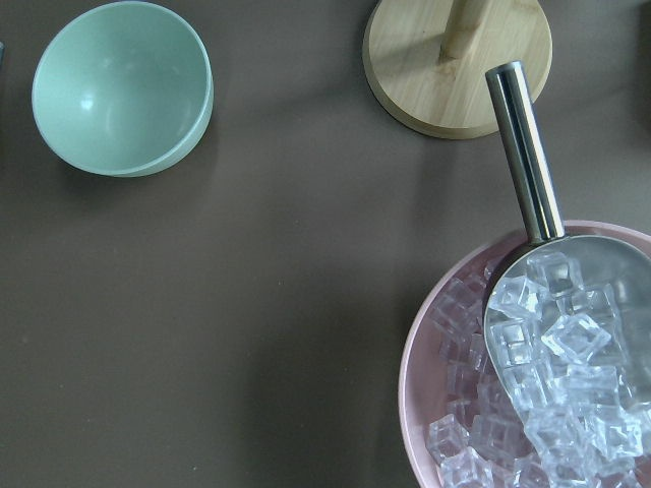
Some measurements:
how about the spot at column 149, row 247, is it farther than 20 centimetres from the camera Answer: Yes.
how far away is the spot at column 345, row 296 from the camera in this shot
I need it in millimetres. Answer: Roughly 366 millimetres.
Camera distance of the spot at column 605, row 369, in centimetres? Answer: Roughly 25.3 centimetres.
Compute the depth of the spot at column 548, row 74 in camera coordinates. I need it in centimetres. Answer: Roughly 37.9 centimetres.
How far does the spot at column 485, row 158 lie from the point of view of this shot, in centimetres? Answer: Roughly 37.3 centimetres.
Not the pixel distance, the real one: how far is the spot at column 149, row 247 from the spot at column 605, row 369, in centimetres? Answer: Roughly 32.8 centimetres.
